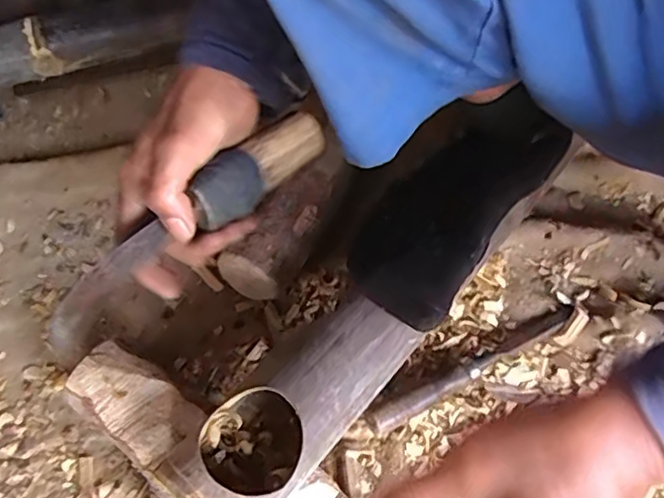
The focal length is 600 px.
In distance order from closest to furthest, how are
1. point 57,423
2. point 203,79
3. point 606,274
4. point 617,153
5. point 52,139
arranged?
1. point 203,79
2. point 617,153
3. point 57,423
4. point 606,274
5. point 52,139

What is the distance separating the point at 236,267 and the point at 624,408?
0.369 metres

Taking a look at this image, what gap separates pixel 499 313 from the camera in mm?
578

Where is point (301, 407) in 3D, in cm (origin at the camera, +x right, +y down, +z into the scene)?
(-2.2, 11.1, 42.2)

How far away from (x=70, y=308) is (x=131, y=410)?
15.0cm

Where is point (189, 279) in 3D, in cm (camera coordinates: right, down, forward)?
(-14.0, 3.0, 58.4)

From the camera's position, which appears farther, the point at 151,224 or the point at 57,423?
the point at 57,423

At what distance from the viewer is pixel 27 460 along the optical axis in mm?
508

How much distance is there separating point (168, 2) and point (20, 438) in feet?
1.508

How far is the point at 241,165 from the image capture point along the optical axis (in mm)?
412

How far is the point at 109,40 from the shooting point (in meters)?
0.641

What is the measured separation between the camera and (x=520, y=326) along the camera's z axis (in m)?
0.574

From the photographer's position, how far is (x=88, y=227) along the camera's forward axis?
0.617 m

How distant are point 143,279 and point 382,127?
187 millimetres

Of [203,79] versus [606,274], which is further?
[606,274]

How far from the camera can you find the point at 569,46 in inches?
11.94

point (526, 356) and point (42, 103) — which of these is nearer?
point (526, 356)

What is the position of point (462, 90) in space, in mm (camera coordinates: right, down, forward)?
(82, -99, 381)

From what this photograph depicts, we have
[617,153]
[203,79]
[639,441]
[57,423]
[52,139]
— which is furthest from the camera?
[52,139]

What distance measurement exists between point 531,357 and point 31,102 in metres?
0.608

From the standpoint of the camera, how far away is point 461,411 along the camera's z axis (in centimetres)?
53.2

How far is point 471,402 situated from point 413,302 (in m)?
0.143

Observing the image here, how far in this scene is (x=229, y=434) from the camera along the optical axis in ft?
1.469
